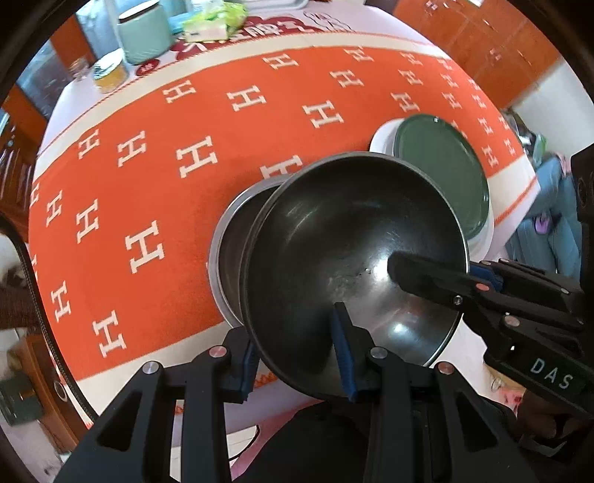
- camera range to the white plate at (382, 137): 21.7 centimeters.
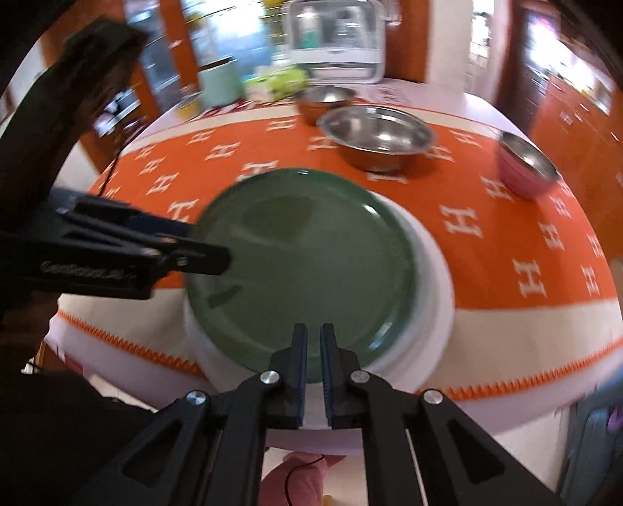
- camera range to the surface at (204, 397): 6.5 centimeters.
